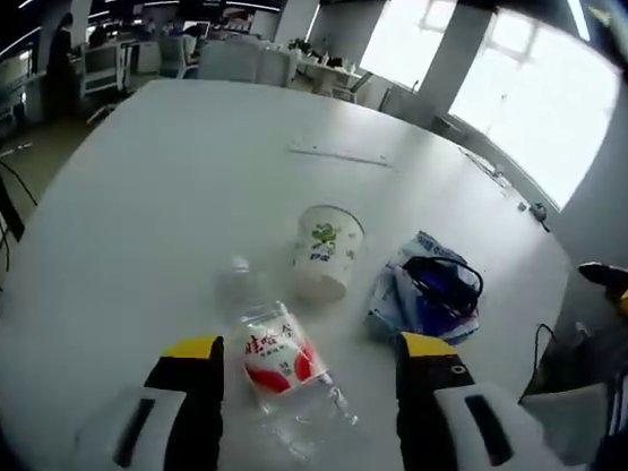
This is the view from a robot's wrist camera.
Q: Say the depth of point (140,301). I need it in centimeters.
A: 17.0 centimeters
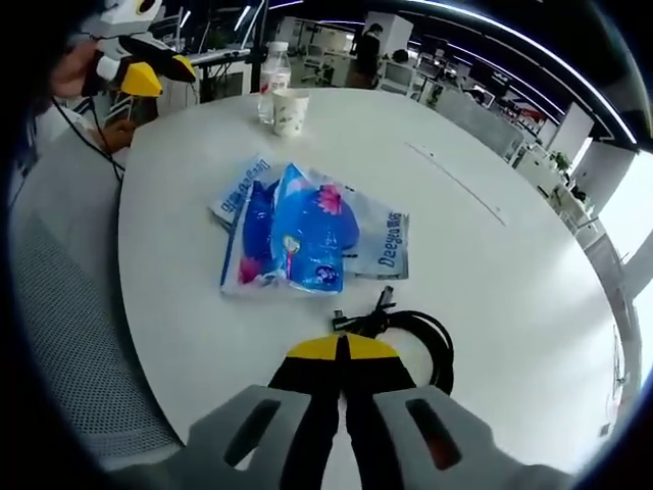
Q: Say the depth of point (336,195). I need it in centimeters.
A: 24.0 centimeters
